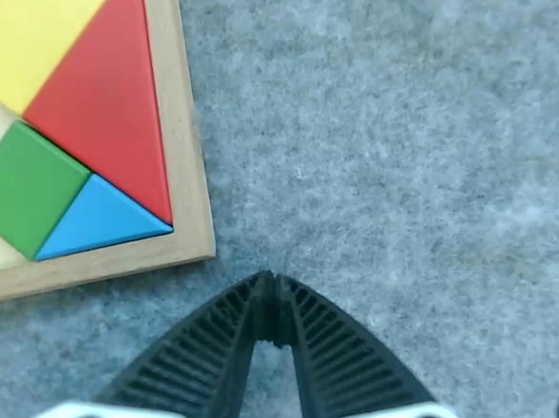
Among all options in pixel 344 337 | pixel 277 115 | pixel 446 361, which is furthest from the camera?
pixel 277 115

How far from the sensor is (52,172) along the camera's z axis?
0.148 meters

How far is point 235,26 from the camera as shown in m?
0.155

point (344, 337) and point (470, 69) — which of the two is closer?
point (344, 337)

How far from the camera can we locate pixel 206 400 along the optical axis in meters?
0.082

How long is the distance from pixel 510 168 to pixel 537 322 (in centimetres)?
4.7

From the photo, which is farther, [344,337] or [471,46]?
[471,46]

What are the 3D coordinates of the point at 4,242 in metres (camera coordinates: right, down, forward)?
(-0.093, 0.011, 0.151)

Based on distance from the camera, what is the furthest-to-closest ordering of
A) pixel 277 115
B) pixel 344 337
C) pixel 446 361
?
1. pixel 277 115
2. pixel 446 361
3. pixel 344 337

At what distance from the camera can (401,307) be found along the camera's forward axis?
0.430ft

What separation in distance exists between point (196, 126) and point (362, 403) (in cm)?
10.4

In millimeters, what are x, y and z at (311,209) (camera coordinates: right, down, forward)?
(11, 0, 140)

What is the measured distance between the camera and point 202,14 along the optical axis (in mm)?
158

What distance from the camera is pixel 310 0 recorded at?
0.151 m

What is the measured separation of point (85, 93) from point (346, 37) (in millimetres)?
91

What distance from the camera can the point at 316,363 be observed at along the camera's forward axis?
3.56 inches

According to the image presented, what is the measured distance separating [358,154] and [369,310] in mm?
50

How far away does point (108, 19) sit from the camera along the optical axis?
154 mm

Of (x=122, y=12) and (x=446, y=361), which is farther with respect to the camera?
(x=122, y=12)

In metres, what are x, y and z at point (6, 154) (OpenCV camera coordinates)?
(-0.094, -0.019, 0.153)

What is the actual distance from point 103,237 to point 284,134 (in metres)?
0.068

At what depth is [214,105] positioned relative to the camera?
152mm

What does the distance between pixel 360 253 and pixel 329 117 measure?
0.152 ft
